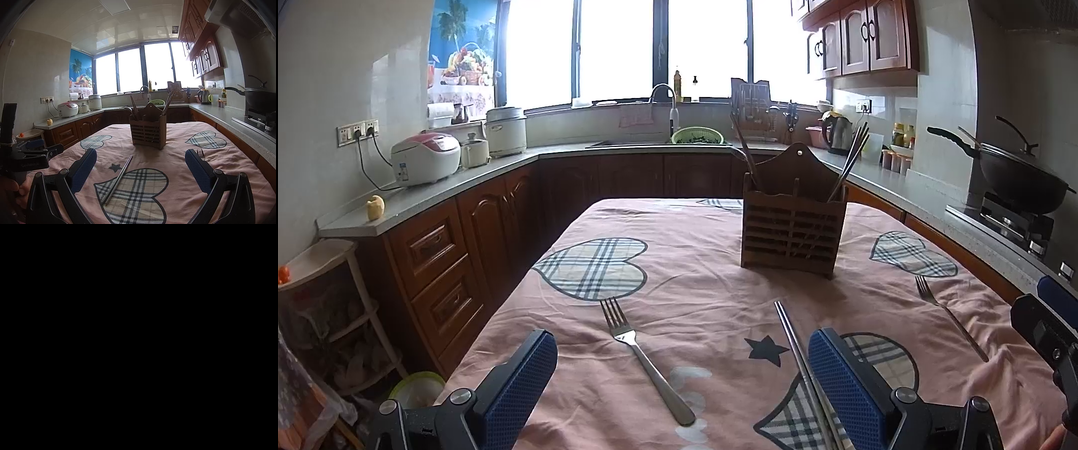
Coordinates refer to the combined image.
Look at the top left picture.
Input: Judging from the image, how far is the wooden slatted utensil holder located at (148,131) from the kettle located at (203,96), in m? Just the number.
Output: 1.38
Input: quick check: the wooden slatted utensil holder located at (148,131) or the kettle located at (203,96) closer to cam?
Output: wooden slatted utensil holder
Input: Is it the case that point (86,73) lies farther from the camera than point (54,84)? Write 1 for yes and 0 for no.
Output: 1
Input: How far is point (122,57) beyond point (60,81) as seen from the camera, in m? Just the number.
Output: 0.79
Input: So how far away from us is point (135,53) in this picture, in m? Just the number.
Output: 2.04
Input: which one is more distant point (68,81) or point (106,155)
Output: point (68,81)
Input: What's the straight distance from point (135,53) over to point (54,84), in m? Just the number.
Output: 1.75
